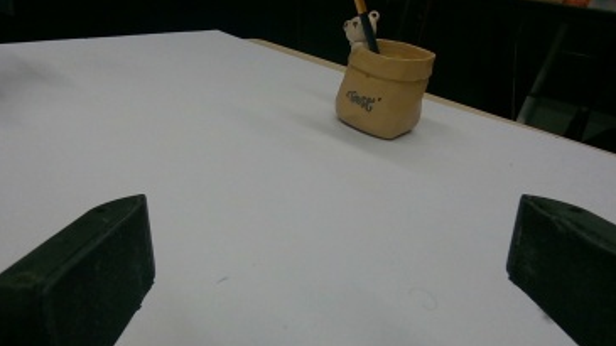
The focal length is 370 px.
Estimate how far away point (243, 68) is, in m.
0.510
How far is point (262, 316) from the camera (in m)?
0.173
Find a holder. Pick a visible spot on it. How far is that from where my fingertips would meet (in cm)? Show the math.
Where the fingertips would meet: pixel (327, 206), depth: about 11.2 cm
Holder: pixel (385, 86), depth: about 32.6 cm
Ahead = object depth - fingertip depth = 32.6 - 11.2 = 21.4 cm
Right of the fingertips: about 6.9 cm
Down from the fingertips: about -9.4 cm
Total distance = sqrt(ahead^2 + right^2 + down^2) = sqrt(21.4^2 + 6.9^2 + (-9.4)^2) = 24.4 cm
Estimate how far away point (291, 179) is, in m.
0.278
